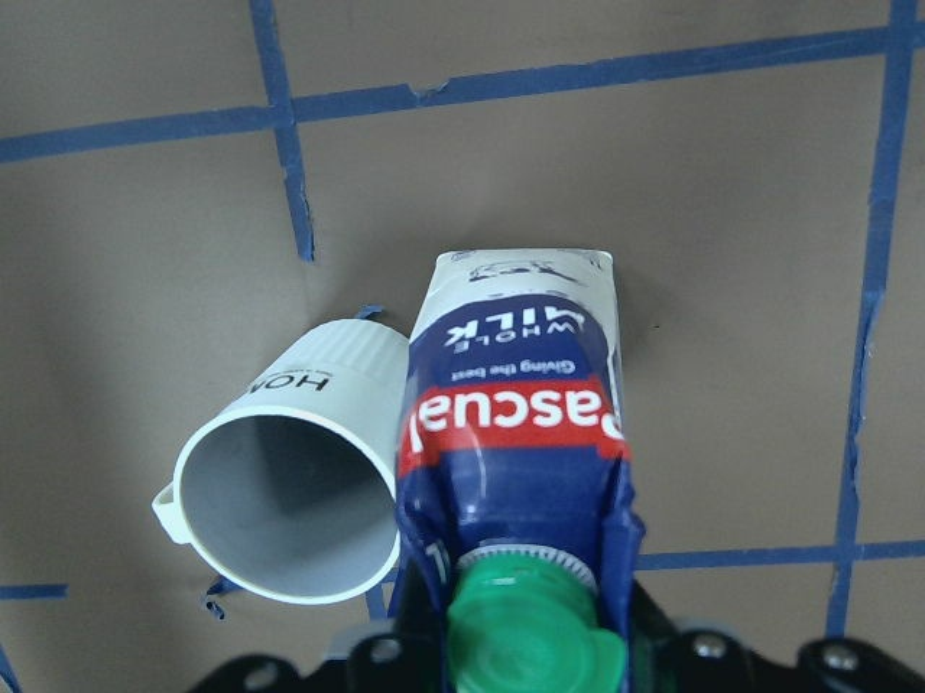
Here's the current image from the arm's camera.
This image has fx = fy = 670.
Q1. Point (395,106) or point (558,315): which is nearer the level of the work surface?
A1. point (395,106)

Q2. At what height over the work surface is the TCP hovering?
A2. 16.0 centimetres

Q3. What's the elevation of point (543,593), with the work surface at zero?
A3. 18.5 centimetres

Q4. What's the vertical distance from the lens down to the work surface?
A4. 28.9 centimetres

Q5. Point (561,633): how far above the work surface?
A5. 18.9 centimetres

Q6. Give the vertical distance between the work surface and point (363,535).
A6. 6.0 centimetres

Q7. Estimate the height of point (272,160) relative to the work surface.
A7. 0.0 centimetres

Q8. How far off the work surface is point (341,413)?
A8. 9.3 centimetres

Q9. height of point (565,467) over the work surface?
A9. 16.4 centimetres

